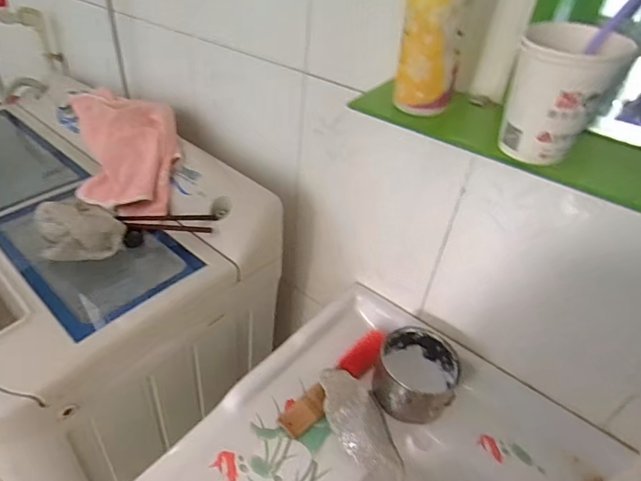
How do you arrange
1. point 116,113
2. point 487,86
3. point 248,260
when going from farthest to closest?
point 116,113 > point 248,260 > point 487,86

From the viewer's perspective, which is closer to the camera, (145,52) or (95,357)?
(95,357)

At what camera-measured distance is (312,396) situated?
56.8 cm

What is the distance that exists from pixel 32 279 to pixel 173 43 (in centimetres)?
43.9

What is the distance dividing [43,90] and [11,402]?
772mm

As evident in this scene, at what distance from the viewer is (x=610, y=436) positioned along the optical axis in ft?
1.788

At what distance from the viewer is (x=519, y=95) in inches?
13.33

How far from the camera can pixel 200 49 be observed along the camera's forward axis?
27.35 inches

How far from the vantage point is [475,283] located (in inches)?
22.78

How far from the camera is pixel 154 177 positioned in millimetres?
674

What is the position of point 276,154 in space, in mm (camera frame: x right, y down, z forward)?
(-72, -140, 697)

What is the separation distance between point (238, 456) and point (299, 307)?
14.35 inches

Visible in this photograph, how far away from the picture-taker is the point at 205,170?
0.670 meters

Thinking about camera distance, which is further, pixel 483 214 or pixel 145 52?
pixel 145 52

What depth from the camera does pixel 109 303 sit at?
2.005 ft

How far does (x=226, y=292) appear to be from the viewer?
23.62 inches

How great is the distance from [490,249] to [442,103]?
0.667 ft

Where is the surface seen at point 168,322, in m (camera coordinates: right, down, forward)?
(-0.192, 0.104, 0.537)

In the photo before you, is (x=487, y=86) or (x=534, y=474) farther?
(x=534, y=474)

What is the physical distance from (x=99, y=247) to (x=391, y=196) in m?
0.401

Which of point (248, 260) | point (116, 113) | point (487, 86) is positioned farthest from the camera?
point (116, 113)

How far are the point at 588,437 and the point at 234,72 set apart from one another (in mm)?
721

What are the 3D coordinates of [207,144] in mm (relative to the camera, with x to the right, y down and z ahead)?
(-209, -178, 786)
